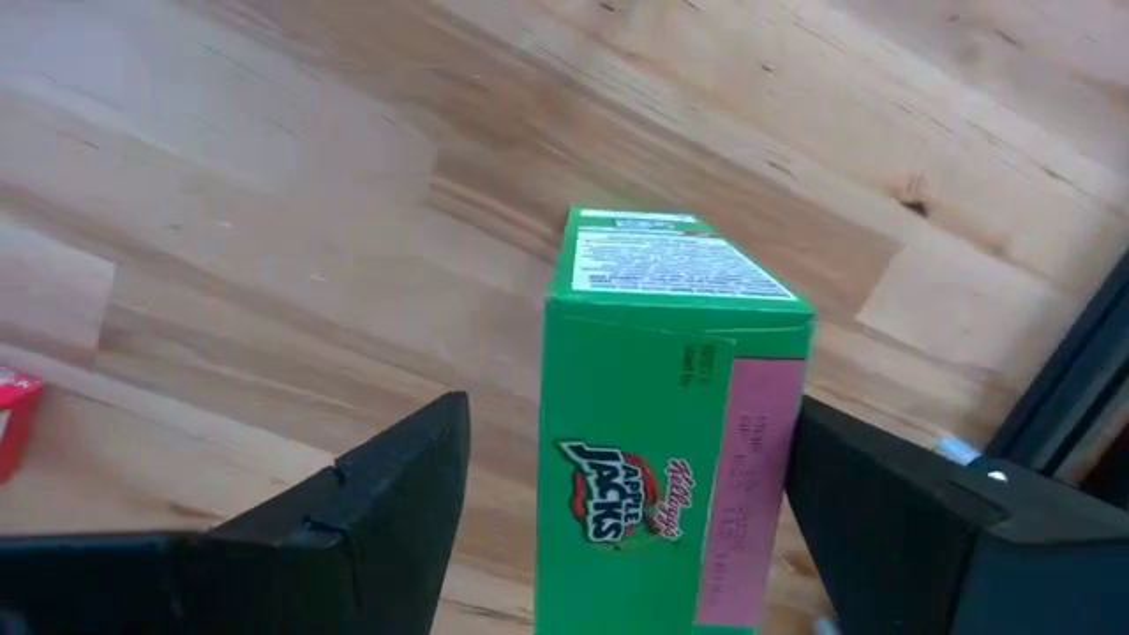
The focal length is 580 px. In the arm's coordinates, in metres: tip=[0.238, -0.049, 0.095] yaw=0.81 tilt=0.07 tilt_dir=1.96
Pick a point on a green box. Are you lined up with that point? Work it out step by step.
Green box: at (680, 332)
Where the gripper would land: (630, 416)
Offset right in the image: about 0.004 m
Offset up in the image: about 0.022 m
Image right, in the arm's axes = (cos(yaw), sin(yaw)) = (cos(0.81), sin(0.81)) = (0.689, 0.724)
Image up, in the arm's axes = (-sin(yaw), cos(yaw)) = (-0.724, 0.689)
Move = offset right * image right + offset up * image up = 0.004 * (0.689, 0.724) + 0.022 * (-0.724, 0.689) = (-0.013, 0.018) m
Target = tip + move = (0.238, -0.049) + (-0.013, 0.018) = (0.225, -0.031) m
Length of the move = sqrt((-0.013)^2 + 0.018^2) = 0.022 m
Lined up (within 0.02 m)? 0.022 >= 0.02, so no
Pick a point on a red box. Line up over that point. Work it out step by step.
Red box: at (22, 388)
Where the gripper would land: (630, 416)
Offset right in the image: about -0.202 m
Offset up in the image: about -0.034 m (as if seen from straight overhead; perspective puts the point's pixel above the landing spot)
Image right, in the arm's axes = (cos(yaw), sin(yaw)) = (cos(0.81), sin(0.81)) = (0.689, 0.724)
Image up, in the arm's axes = (-sin(yaw), cos(yaw)) = (-0.724, 0.689)
Move = offset right * image right + offset up * image up = -0.202 * (0.689, 0.724) + (-0.034) * (-0.724, 0.689) = (-0.115, -0.170) m
Target = tip + move = (0.238, -0.049) + (-0.115, -0.170) = (0.123, -0.219) m
Length of the move = sqrt((-0.115)^2 + (-0.170)^2) = 0.205 m
Lined up before moving (within 0.02 m)? 0.205 >= 0.02, so no
